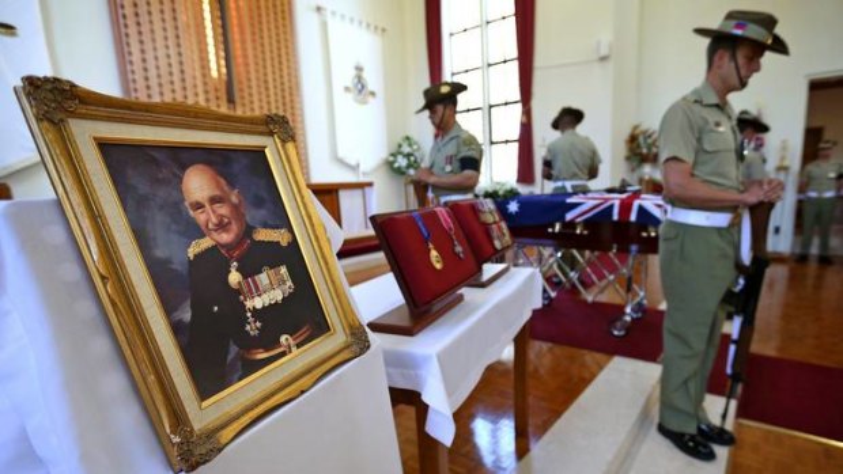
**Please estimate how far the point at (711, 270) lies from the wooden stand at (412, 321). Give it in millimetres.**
~1244 millimetres

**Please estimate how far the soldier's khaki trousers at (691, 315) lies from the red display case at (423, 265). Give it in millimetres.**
~1205 millimetres

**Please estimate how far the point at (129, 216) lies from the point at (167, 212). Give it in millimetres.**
~54 millimetres

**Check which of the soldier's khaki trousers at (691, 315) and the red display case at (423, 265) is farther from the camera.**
the soldier's khaki trousers

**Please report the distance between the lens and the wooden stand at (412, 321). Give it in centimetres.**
~124.3 centimetres

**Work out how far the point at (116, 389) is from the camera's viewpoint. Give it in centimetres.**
~69.9 centimetres

